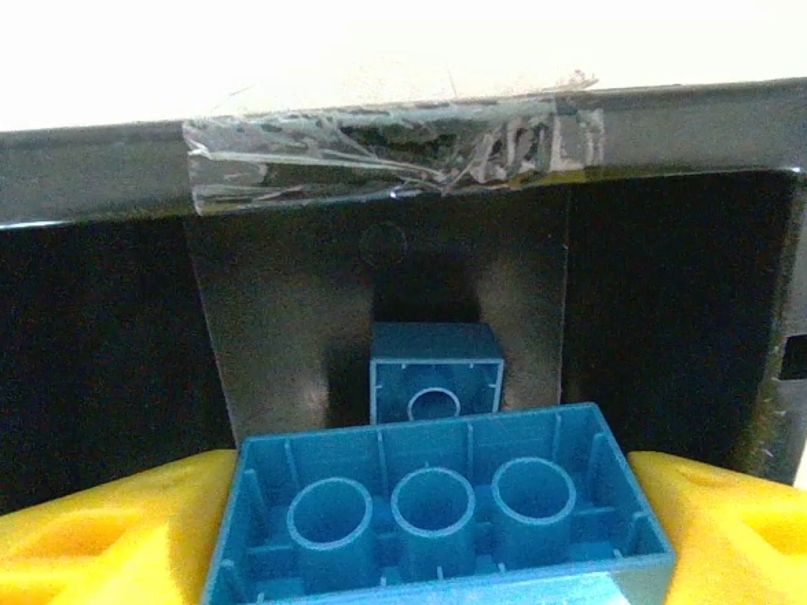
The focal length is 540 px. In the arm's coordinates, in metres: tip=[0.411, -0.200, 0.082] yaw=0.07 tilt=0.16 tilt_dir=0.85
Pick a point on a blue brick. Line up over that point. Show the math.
Blue brick: pixel (437, 497)
Where the gripper would land: (436, 481)
Gap right in the image ≈ -0.001 m
Gap up in the image ≈ 0.001 m
Image right, in the arm's axes = (cos(yaw), sin(yaw)) = (cos(0.07), sin(0.07)) = (0.998, 0.070)
Image up, in the arm's axes = (-sin(yaw), cos(yaw)) = (-0.070, 0.998)
Move = gap right × image right + gap up × image up = -0.001 × (0.998, 0.070) + 0.001 × (-0.070, 0.998) = (-0.001, 0.001) m
Target = tip + move = (0.411, -0.200) + (-0.001, 0.001) = (0.410, -0.199) m
Length of the move = √((-0.001)² + 0.001²) = 0.001 m
Already lined up (within 0.02 m)? 0.001 < 0.02, so yes
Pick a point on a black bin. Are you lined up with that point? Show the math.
Black bin: pixel (690, 132)
Where the gripper would land: (436, 481)
Gap right in the image ≈ 0.026 m
Gap up in the image ≈ 0.059 m
Image right, in the arm's axes = (cos(yaw), sin(yaw)) = (cos(0.07), sin(0.07)) = (0.998, 0.070)
Image up, in the arm's axes = (-sin(yaw), cos(yaw)) = (-0.070, 0.998)
Move = gap right × image right + gap up × image up = 0.026 × (0.998, 0.070) + 0.059 × (-0.070, 0.998) = (0.022, 0.061) m
Target = tip + move = (0.411, -0.200) + (0.022, 0.061) = (0.433, -0.139) m
Length of the move = √(0.022² + 0.061²) = 0.065 m
Lined up (within 0.02 m)? 0.065 ≥ 0.02, so no
